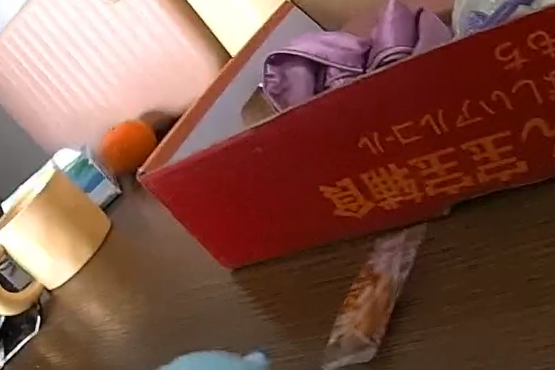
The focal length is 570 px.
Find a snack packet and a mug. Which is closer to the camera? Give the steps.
Snack packet: pixel (362, 322), depth ≈ 19.6 cm
Mug: pixel (54, 226), depth ≈ 47.4 cm
Comparison: 19.6 < 47.4
Closer to the camera: snack packet
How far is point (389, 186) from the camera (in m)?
0.220
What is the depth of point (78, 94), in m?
0.638
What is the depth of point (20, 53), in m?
0.611
